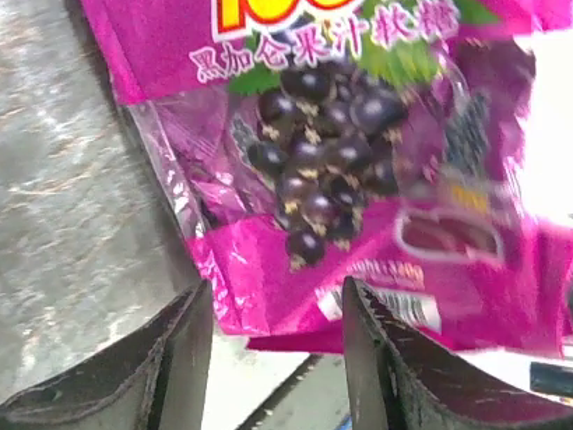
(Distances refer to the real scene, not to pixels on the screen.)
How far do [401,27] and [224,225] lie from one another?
89 millimetres

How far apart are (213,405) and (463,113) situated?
0.526 feet

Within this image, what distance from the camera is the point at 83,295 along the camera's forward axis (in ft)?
0.577

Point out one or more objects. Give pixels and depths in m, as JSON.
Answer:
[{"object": "purple candy bag", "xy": [345, 122], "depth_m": 0.167}]

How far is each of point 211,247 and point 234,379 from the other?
0.264 feet

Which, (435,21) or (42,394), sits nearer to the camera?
(42,394)

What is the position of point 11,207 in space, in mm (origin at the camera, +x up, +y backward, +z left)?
(2, -154, 78)

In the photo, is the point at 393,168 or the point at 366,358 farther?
the point at 393,168

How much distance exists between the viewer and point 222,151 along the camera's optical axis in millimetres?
186

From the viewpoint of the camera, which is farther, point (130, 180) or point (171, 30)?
point (130, 180)

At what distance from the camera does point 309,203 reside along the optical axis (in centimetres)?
18.3

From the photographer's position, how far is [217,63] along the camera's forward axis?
0.170 metres

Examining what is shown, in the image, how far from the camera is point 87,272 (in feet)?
0.581

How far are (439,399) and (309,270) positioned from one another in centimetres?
12.5

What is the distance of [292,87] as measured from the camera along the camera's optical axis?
16.7 centimetres

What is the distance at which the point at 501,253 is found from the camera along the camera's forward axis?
16.8 cm

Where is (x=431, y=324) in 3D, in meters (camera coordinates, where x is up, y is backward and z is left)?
(-0.037, -0.185, -0.049)

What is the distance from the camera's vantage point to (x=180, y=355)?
0.098 meters
